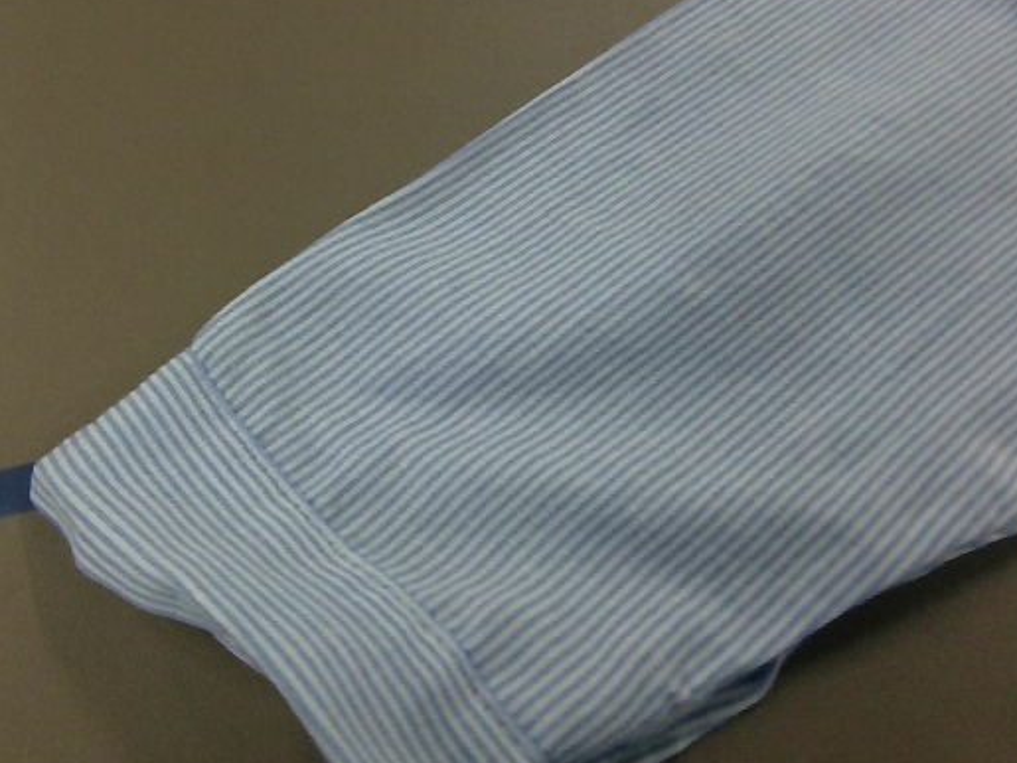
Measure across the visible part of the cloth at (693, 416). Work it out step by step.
Actual size ≈ 13.1 cm
Opposite edges: (501, 123), (828, 620)
Size in pixels = √((828 − 501)² + (620 − 123)²) = 595 px
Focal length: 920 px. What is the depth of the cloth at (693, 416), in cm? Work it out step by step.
Depth = focal length × actual size ÷ size in pixels = 920 × 13.1 ÷ 595 = 20.3 cm
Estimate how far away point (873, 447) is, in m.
0.191
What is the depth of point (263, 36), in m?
0.241
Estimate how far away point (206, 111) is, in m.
0.229
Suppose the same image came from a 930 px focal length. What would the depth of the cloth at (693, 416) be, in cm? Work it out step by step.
Depth = focal length × actual size ÷ size in pixels = 930 × 13.1 ÷ 595 = 20.5 cm
